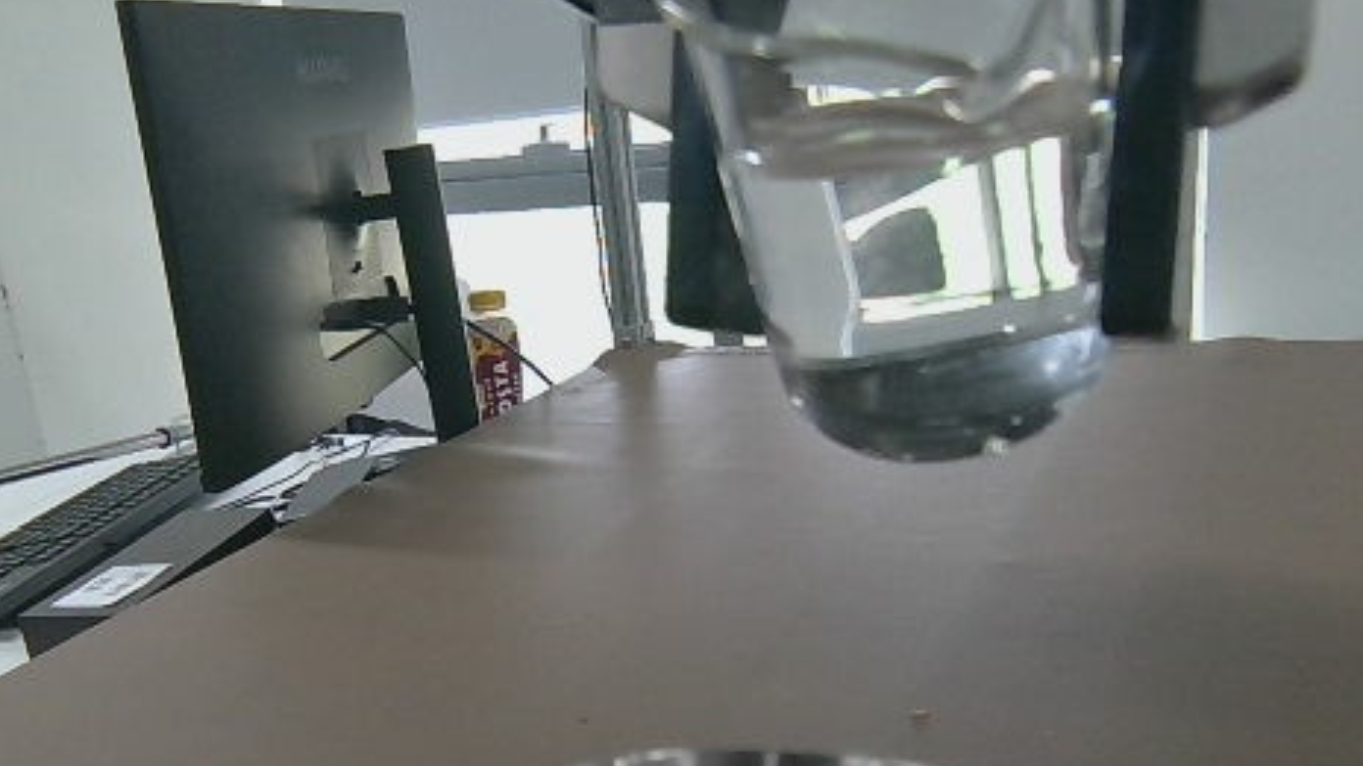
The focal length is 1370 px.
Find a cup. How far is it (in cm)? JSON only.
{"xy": [891, 24], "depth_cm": 14.6}
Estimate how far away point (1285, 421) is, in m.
0.939
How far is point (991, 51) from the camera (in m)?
0.144
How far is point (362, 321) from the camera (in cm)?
114.7
